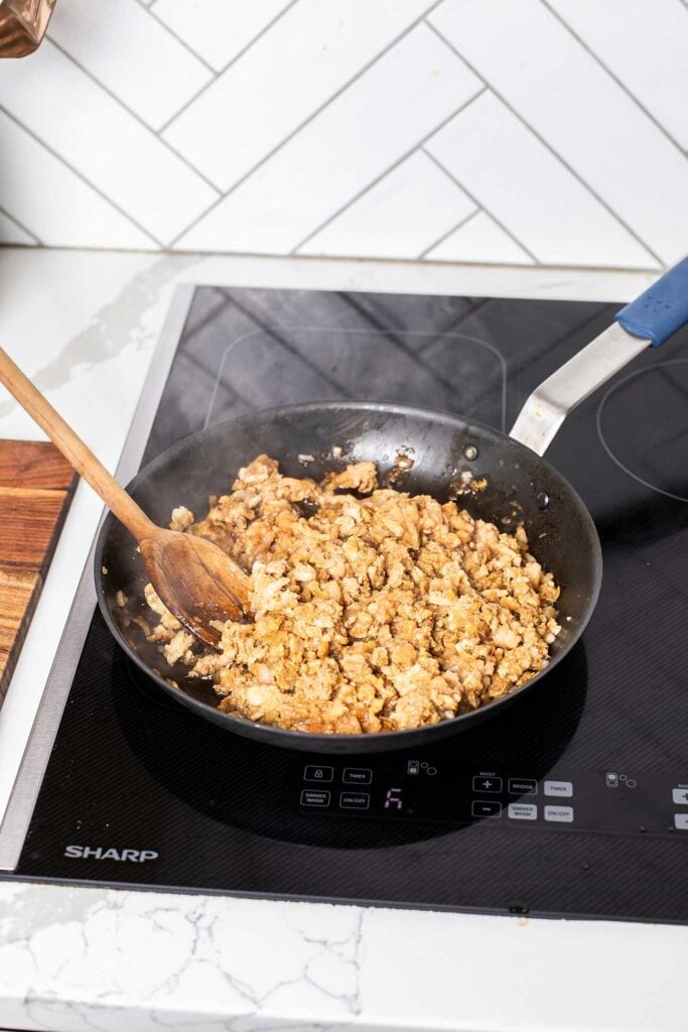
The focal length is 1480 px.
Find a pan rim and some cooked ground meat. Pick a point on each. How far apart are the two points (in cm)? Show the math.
Pan rim: pixel (349, 739), depth ≈ 72.0 cm
Cooked ground meat: pixel (366, 604), depth ≈ 82.6 cm
Difference in the image plane ≈ 6.0 cm
Depth difference = 82.6 - 72.0 = 10.6 cm
Distance = √(difference in the image plane² + depth difference²) = √(6.0² + 10.6²) = 12.2 cm
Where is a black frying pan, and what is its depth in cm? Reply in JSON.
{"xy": [425, 477], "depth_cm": 92.2}
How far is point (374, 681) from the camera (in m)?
0.781
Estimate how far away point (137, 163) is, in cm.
105.1
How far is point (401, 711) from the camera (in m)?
0.768
